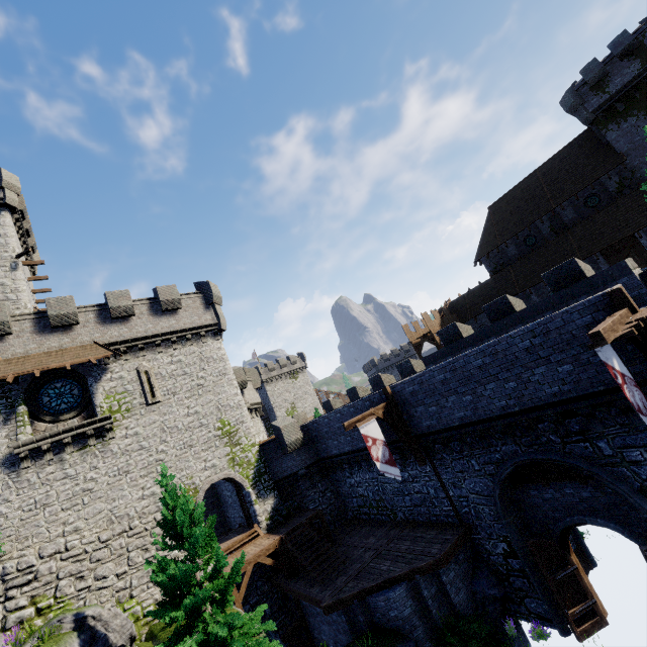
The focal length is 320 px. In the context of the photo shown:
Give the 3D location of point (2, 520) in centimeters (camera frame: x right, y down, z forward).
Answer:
(-1491, 913, 1502)

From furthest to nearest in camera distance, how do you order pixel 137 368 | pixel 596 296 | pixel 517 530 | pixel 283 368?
pixel 283 368 → pixel 137 368 → pixel 517 530 → pixel 596 296

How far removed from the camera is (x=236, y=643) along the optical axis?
1010cm

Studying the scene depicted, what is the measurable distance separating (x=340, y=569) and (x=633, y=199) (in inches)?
1398

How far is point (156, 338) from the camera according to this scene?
21.8 meters

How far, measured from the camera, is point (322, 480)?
22.7 m

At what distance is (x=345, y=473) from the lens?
2158cm

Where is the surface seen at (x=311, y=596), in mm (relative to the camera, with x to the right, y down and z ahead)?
(-528, 12422, 14695)

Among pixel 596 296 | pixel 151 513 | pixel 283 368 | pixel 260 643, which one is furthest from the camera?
pixel 283 368

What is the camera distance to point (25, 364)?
17219 millimetres

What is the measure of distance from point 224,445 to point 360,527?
32.7ft

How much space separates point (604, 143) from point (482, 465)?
33960 millimetres

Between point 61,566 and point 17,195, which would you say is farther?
point 17,195

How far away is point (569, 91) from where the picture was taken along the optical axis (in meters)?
29.6

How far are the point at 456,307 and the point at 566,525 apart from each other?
30840 millimetres

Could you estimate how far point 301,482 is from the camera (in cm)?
2206

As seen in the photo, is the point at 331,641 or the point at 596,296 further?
the point at 331,641

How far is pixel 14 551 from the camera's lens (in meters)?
14.8

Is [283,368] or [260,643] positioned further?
[283,368]

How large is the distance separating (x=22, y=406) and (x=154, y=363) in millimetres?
6559

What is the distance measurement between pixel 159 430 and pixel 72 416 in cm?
462

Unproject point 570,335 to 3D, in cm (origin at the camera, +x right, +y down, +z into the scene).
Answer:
(773, 36, 1012)

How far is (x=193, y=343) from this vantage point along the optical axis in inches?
912
